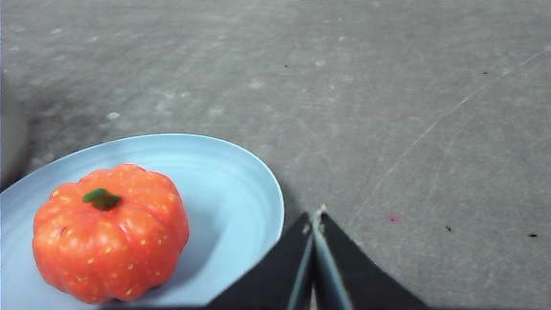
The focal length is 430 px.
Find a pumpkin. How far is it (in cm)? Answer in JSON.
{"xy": [111, 232], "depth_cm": 22.3}
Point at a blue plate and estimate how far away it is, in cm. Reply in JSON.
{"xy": [231, 193], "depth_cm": 31.9}
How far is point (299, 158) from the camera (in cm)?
35.9
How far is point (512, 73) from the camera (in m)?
0.472
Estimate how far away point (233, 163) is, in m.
0.332
